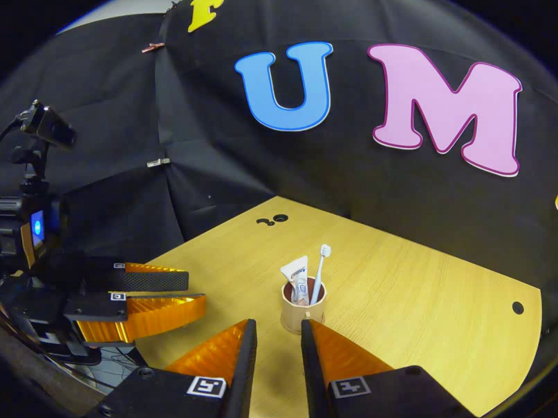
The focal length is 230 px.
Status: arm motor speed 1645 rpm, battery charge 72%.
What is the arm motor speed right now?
1645 rpm
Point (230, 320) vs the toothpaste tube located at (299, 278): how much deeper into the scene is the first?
9.0 cm
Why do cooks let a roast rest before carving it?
Resting lets the juices settle back into the meat, so less runs out when it's sliced.
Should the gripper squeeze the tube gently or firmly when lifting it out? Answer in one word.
Gently
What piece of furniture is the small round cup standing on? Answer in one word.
Table
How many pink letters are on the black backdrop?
Just one
